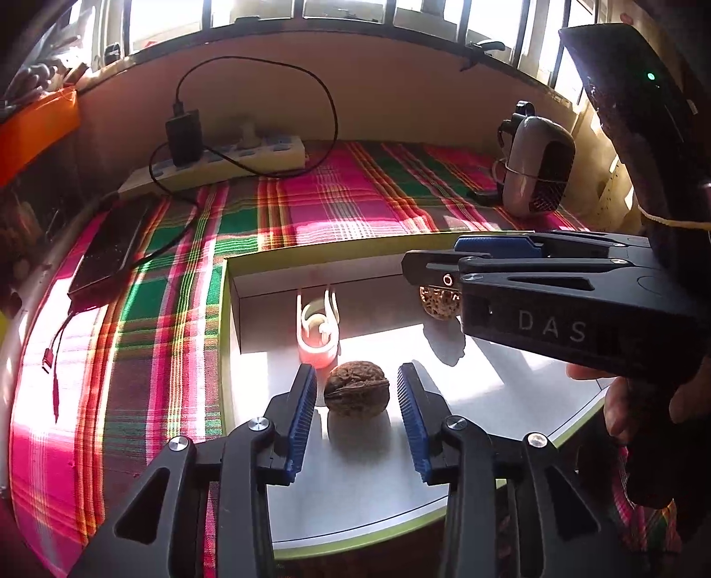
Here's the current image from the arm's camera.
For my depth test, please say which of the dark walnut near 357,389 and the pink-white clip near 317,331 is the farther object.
The pink-white clip
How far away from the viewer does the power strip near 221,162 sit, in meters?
Approximately 0.267 m
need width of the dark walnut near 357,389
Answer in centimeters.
Approximately 2.9 cm
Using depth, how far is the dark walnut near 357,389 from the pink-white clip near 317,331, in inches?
Approximately 1.6 in
